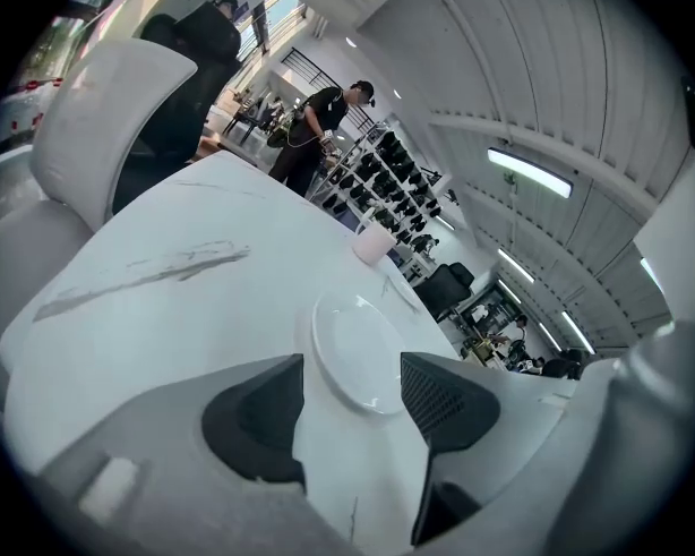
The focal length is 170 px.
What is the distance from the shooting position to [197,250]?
121mm

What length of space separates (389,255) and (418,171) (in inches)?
65.97

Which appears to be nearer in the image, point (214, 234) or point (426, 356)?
point (426, 356)

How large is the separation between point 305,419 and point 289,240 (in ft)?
0.720

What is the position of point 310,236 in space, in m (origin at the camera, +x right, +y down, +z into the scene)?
(-0.069, -0.078, 0.310)

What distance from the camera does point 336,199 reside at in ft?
7.919

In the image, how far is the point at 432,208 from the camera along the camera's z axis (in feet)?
10.217

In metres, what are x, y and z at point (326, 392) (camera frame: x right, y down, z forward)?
(-0.017, 0.091, 0.122)

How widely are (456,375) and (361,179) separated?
2.730m

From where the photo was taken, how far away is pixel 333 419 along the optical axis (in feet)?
0.352

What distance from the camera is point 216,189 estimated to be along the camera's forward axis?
192mm

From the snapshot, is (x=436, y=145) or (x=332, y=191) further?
(x=436, y=145)

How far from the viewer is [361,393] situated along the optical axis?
0.140 m

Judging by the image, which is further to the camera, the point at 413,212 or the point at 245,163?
the point at 413,212

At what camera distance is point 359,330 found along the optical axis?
21.2cm

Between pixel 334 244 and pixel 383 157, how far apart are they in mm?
2606

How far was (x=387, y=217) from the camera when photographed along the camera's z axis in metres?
2.980

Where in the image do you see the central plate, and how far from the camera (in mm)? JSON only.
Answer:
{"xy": [354, 349], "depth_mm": 181}
